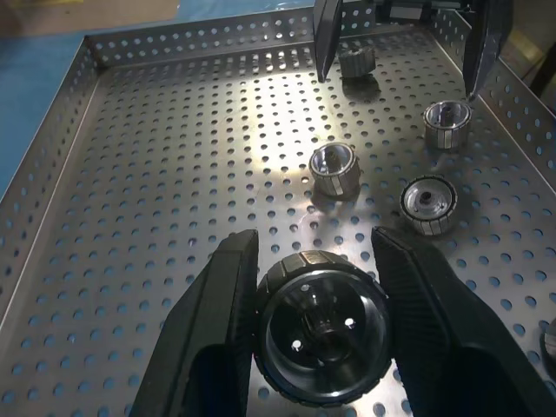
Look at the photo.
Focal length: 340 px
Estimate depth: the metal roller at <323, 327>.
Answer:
0.083 metres
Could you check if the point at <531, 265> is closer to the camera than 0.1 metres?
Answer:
No
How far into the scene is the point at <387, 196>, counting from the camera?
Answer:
0.259 metres
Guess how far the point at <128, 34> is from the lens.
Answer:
0.401 metres
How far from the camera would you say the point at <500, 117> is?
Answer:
0.290 metres
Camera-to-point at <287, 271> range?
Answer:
0.088 metres
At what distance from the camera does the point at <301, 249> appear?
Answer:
0.239 metres
